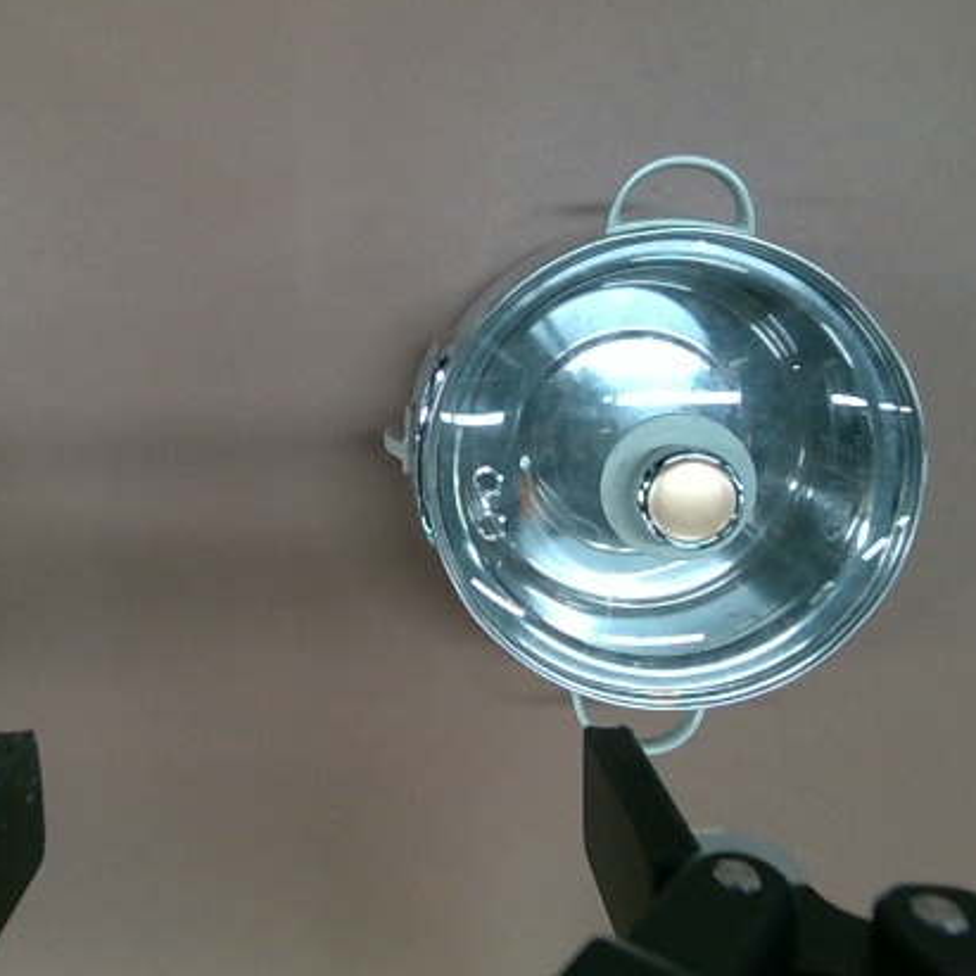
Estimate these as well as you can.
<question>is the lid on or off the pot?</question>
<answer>on</answer>
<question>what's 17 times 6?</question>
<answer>102</answer>
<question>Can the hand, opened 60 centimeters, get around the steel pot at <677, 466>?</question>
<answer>yes</answer>
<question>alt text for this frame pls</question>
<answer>A pot with a glass lid and two side loop handles sits on a plain brownish surface, seen from above near a robot gripper.</answer>
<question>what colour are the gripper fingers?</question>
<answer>black</answer>
